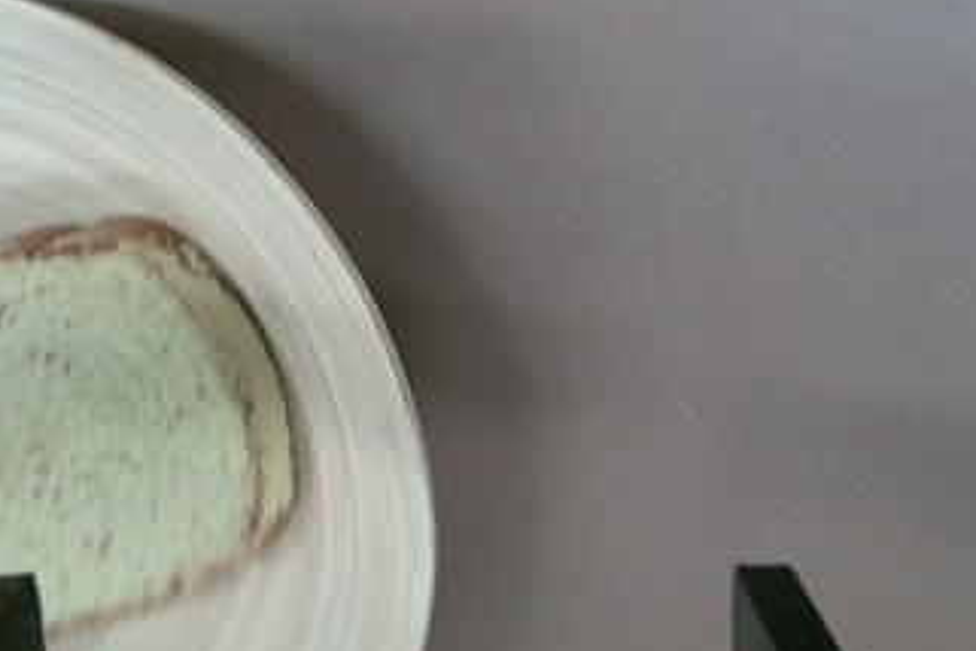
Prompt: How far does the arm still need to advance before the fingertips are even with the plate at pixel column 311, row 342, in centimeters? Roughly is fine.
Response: 14 centimeters.

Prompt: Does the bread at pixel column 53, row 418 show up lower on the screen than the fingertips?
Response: No.

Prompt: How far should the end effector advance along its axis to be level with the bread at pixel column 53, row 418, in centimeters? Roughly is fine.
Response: 15 centimeters.

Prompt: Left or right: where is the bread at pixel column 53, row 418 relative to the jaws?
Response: Left.

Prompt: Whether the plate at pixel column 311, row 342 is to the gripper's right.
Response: No.

